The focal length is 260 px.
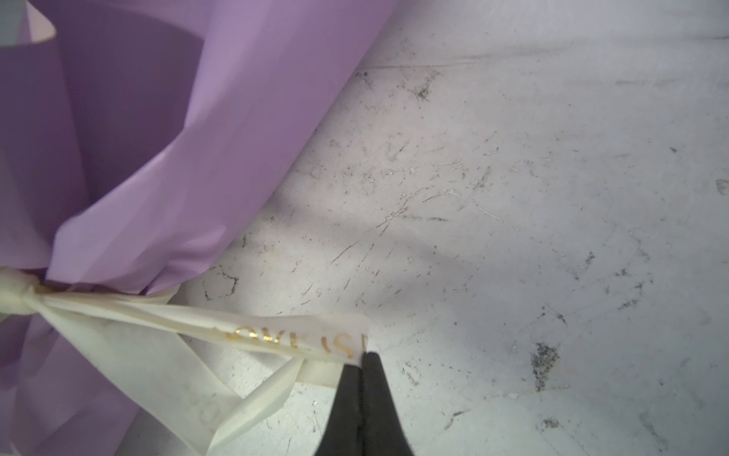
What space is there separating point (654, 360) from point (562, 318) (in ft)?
0.198

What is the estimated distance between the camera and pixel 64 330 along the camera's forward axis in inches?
3.73

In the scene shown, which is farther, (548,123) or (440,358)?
(548,123)

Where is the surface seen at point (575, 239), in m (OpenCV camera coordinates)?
(0.146, 0.012, 0.173)

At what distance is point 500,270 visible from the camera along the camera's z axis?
0.170 m

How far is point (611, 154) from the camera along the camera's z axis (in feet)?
0.595

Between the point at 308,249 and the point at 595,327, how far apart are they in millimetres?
192

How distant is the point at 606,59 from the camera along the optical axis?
0.628ft

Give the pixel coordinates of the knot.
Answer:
(18,291)

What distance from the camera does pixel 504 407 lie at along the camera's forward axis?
0.158m

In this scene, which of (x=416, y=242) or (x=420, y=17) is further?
(x=420, y=17)

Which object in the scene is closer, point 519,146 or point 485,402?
point 485,402

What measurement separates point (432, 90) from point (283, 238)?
147mm

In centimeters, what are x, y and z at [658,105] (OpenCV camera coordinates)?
(21.7, -7.9, 18.6)

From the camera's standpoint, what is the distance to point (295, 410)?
159 mm

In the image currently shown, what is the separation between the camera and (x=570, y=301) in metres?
0.167

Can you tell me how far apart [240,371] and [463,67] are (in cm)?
25.0

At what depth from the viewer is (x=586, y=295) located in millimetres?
168
